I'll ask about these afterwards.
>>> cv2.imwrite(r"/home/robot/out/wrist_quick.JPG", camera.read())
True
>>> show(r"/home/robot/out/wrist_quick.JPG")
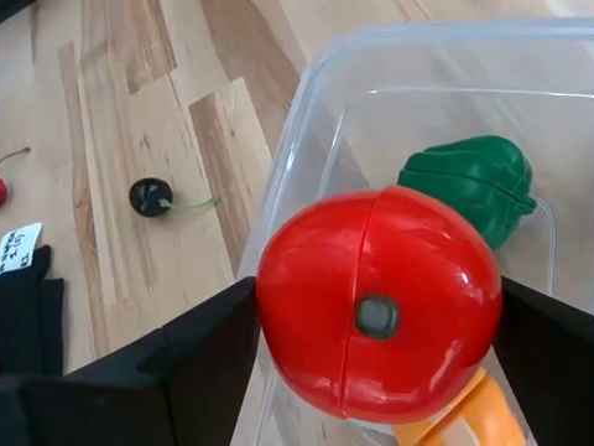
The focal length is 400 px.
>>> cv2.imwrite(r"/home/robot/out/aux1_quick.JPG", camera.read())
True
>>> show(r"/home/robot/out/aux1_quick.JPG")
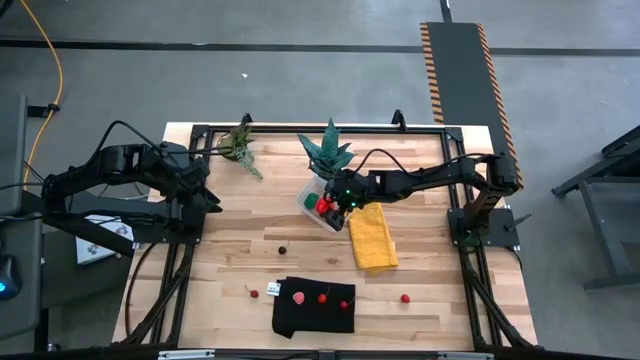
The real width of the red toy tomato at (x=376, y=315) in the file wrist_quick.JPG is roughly 2.1 inches.
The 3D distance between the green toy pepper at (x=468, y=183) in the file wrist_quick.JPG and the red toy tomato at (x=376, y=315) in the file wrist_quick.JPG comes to 3.7 inches.
